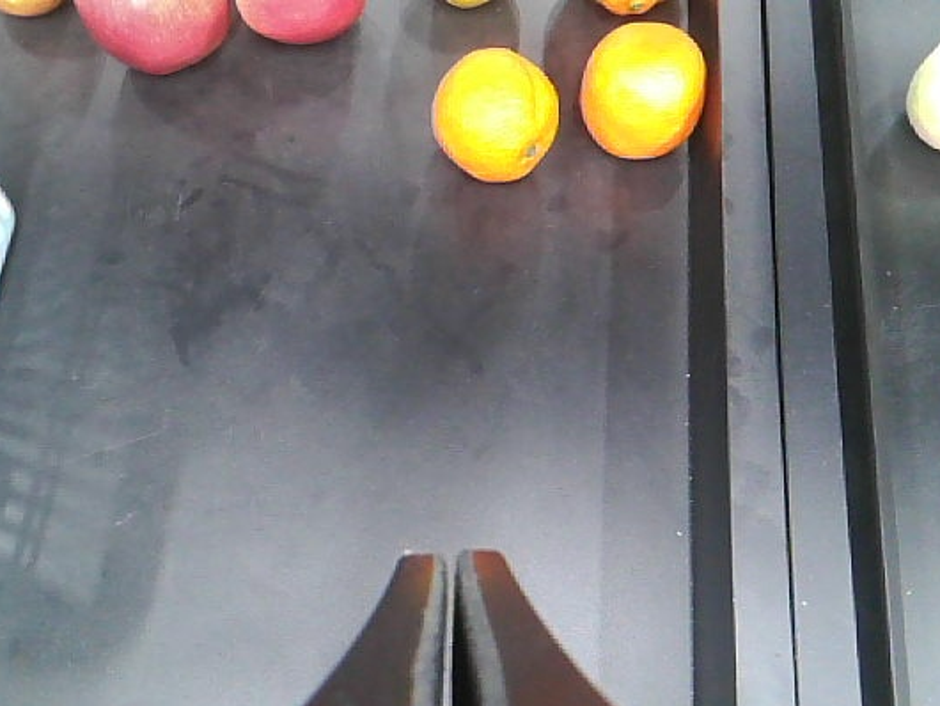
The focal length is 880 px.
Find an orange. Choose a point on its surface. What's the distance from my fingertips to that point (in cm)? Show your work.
Where the fingertips would meet: at (446, 619), depth ≈ 12.0 cm
Orange: at (493, 116), depth ≈ 49.6 cm
Ahead = object depth - fingertip depth = 49.6 - 12.0 = 37.6 cm
Right of the fingertips ≈ 2.7 cm
Down from the fingertips ≈ -19.1 cm
Straight-line distance = √(ahead² + right² + down²) = √(37.6² + 2.7² + (-19.1)²) = 42.3 cm
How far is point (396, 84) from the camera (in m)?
0.585
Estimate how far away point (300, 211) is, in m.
0.547
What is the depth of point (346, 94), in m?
0.583
